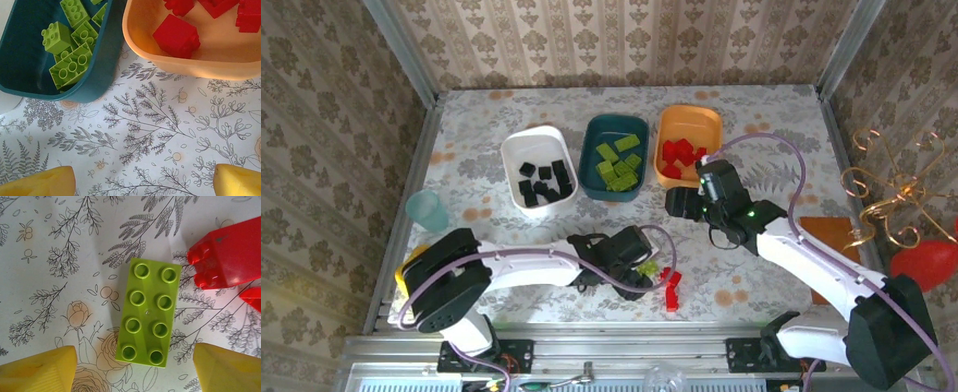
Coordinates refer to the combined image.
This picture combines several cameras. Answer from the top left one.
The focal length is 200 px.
depth at the teal tray near (25,6) - 0.28 m
the teal tray near (25,6) vertical misalignment, end effector frame - up by 0.08 m
the teal tray near (25,6) lateral displacement - left by 0.17 m
